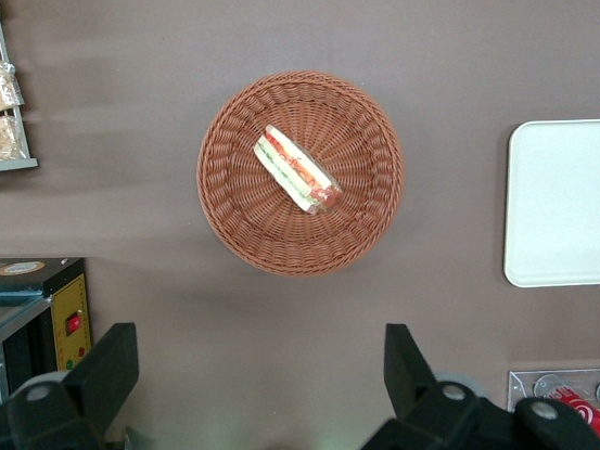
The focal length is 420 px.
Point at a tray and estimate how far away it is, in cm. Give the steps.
Location: (573, 170)
Edge pixels: (572, 120), (572, 284)
Size in the image = 284 - 120 = 164 px
Real size: about 25.3 cm
Depth = focal length * real size / size in the image = 420 * 25.3 / 164 = 64.8 cm
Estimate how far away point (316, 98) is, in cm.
58.2
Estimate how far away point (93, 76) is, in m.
0.595
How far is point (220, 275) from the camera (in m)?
0.646
